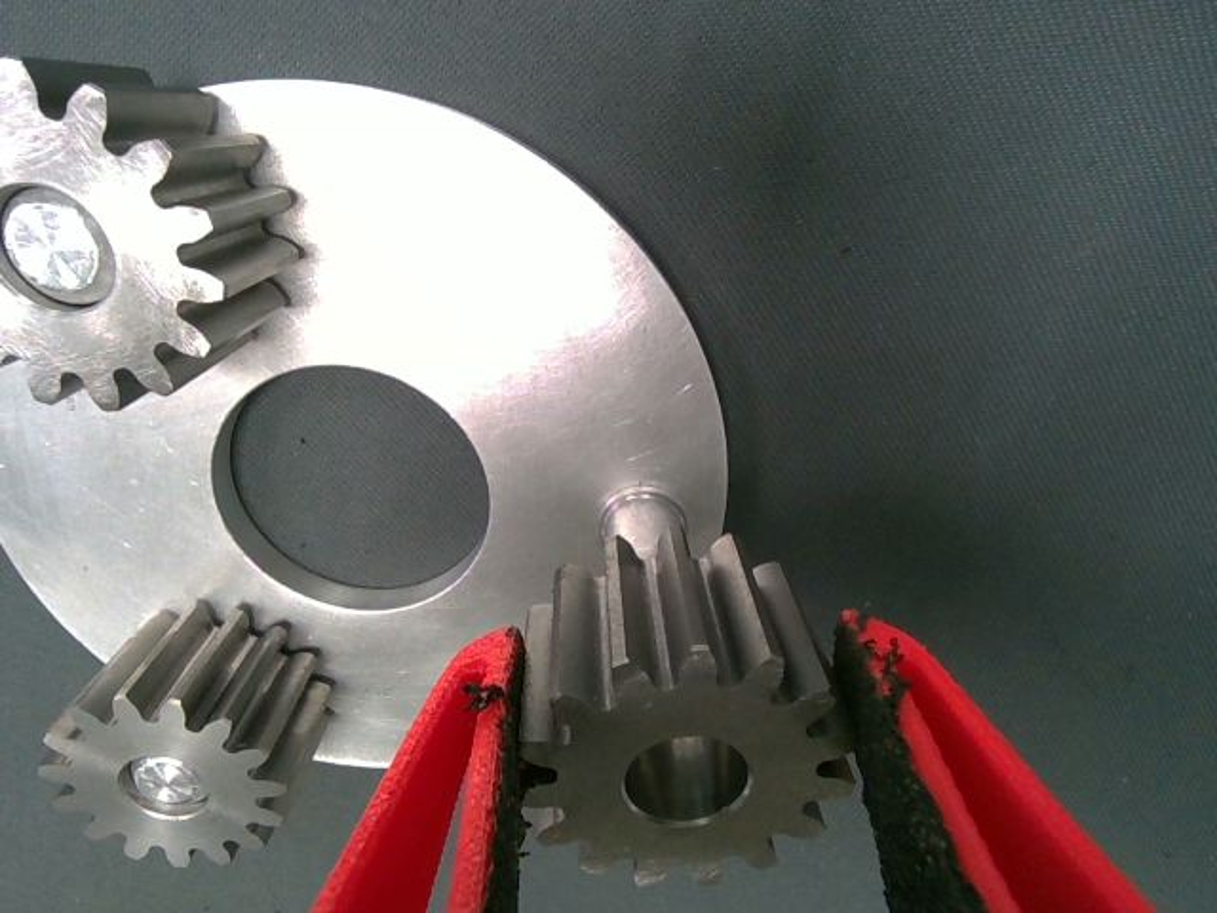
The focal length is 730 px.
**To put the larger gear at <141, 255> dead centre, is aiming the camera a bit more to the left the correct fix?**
Yes.

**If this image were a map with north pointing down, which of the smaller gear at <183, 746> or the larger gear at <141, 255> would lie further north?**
The smaller gear.

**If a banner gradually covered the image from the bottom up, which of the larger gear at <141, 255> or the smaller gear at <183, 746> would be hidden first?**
The smaller gear.

